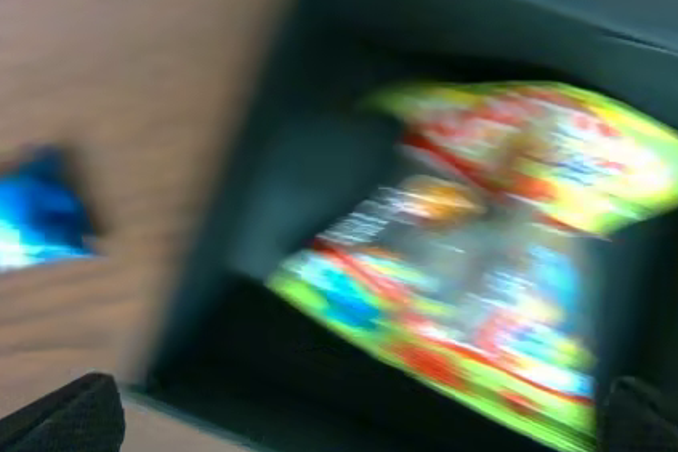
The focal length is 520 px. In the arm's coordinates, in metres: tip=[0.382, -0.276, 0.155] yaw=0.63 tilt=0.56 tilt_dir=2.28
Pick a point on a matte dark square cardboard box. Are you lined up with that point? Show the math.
Matte dark square cardboard box: pixel (661, 32)
Where the gripper would land: (367, 332)
Error right in the image ~ 0.100 m
Error up in the image ~ 0.107 m
Image right, in the arm's axes = (cos(yaw), sin(yaw)) = (cos(0.63), sin(0.63)) = (0.808, 0.589)
Image up, in the arm's axes = (-sin(yaw), cos(yaw)) = (-0.589, 0.808)
Move = error right * image right + error up * image up = 0.100 * (0.808, 0.589) + 0.107 * (-0.589, 0.808) = (0.018, 0.145) m
Target = tip + move = (0.382, -0.276) + (0.018, 0.145) = (0.400, -0.131) m
Distance to move = sqrt(0.018**2 + 0.145**2) = 0.146 m
Lined up (within 0.02 m)? 0.146 >= 0.02, so no
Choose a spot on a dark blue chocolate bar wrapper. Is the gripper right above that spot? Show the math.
Dark blue chocolate bar wrapper: pixel (8, 225)
Where the gripper would land: (367, 332)
Error right in the image ~ -0.161 m
Error up in the image ~ 0.043 m
Image right, in the arm's axes = (cos(yaw), sin(yaw)) = (cos(0.63), sin(0.63)) = (0.808, 0.589)
Image up, in the arm's axes = (-sin(yaw), cos(yaw)) = (-0.589, 0.808)
Move = error right * image right + error up * image up = -0.161 * (0.808, 0.589) + 0.043 * (-0.589, 0.808) = (-0.155, -0.060) m
Target = tip + move = (0.382, -0.276) + (-0.155, -0.060) = (0.227, -0.336) m
Distance to move = sqrt((-0.155)**2 + (-0.060)**2) = 0.166 m
Lined up (within 0.02 m)? 0.166 >= 0.02, so no
